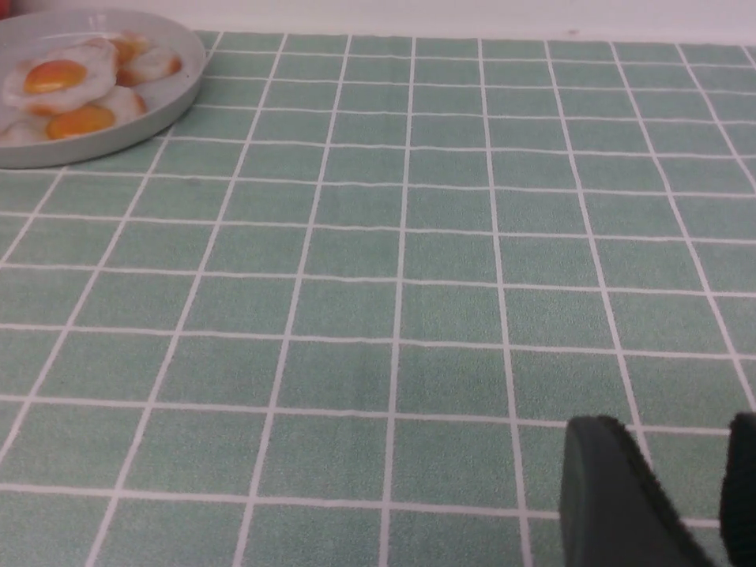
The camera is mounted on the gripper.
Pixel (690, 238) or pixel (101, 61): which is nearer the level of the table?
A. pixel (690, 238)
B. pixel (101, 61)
A
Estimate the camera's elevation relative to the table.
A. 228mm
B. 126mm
A
